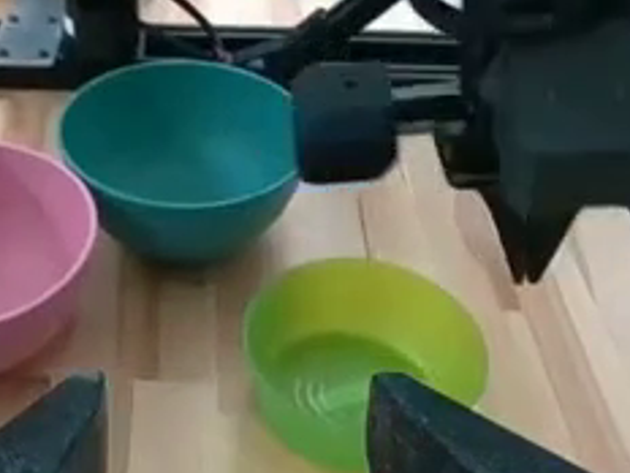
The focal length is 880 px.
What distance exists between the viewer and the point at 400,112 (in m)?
0.342

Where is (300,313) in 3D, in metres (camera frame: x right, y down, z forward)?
(-0.010, 0.042, 0.485)

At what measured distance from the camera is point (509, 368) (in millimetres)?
501

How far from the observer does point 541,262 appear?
39.2 cm

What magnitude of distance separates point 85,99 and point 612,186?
336 millimetres

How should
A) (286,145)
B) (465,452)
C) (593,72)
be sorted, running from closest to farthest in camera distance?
1. (465,452)
2. (593,72)
3. (286,145)

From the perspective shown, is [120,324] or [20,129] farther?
[20,129]

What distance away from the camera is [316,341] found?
0.491 m

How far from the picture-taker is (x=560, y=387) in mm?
496

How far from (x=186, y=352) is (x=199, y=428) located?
5.1 centimetres

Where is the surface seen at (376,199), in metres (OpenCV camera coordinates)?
(0.037, -0.024, 0.599)

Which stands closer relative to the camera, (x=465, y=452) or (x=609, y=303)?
(x=465, y=452)

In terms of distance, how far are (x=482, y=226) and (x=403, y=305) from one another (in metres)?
0.125

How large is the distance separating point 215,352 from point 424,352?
0.367ft

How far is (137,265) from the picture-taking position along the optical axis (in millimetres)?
520

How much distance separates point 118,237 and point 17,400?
112 mm

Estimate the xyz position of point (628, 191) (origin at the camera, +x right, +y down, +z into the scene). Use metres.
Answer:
(0.095, -0.014, 0.294)

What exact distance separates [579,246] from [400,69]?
206mm

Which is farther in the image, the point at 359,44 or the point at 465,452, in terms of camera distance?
the point at 359,44

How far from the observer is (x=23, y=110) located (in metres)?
0.629

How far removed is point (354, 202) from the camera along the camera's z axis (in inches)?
23.47

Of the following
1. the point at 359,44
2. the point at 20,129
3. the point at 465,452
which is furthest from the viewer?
the point at 359,44

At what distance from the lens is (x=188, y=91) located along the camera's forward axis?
0.569 metres
